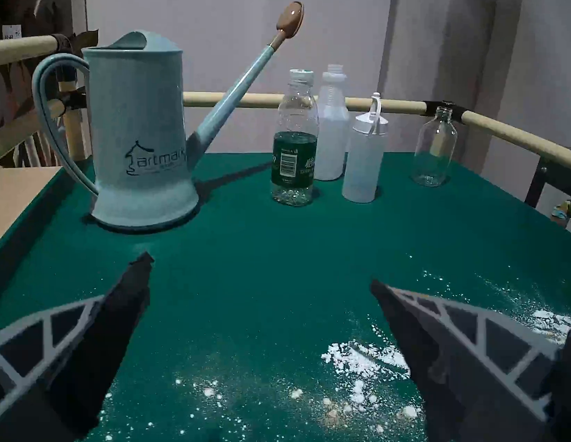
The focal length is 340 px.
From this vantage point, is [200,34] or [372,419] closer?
[372,419]

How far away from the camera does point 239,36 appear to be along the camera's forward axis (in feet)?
4.682

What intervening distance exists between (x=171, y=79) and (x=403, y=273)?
13.13 inches

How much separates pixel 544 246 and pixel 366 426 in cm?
39.8

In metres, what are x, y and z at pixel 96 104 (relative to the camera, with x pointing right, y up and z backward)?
(-0.202, 0.124, -0.334)

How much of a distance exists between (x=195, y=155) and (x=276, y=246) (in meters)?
0.179

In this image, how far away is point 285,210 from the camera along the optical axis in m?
0.481

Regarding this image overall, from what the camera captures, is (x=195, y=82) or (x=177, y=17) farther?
(x=195, y=82)

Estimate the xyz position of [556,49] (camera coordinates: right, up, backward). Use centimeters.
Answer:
(157.8, 96.7, -165.8)

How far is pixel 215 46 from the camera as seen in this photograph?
1.428 metres

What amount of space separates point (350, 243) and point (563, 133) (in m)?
2.380

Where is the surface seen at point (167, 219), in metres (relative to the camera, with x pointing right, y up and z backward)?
(-0.141, 0.001, -0.400)

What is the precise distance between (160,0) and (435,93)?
1.504 m

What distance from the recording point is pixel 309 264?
1.229ft

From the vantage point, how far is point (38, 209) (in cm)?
41.9

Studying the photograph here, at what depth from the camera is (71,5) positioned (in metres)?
1.053

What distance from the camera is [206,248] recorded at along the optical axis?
383mm

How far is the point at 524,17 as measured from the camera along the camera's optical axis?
1.523m

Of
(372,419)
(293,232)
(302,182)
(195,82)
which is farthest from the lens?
(195,82)

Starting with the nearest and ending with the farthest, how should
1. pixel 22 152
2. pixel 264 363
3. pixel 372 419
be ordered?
pixel 372 419
pixel 264 363
pixel 22 152

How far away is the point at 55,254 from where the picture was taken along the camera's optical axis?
1.126ft

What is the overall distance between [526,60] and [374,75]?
94.8 cm

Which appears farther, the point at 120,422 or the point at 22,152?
the point at 22,152
